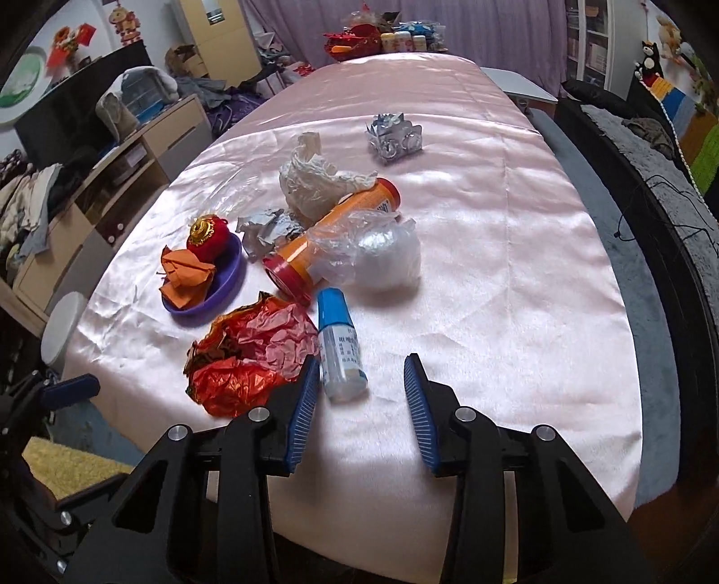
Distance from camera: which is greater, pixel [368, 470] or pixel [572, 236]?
Pixel [572, 236]

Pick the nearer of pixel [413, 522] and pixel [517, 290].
Pixel [413, 522]

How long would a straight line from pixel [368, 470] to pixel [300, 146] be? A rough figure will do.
Roughly 20 centimeters

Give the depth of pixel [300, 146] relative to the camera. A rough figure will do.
Roughly 17 centimeters

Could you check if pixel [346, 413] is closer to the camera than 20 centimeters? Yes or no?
Yes

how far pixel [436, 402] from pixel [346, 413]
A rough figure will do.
Roughly 5 centimeters

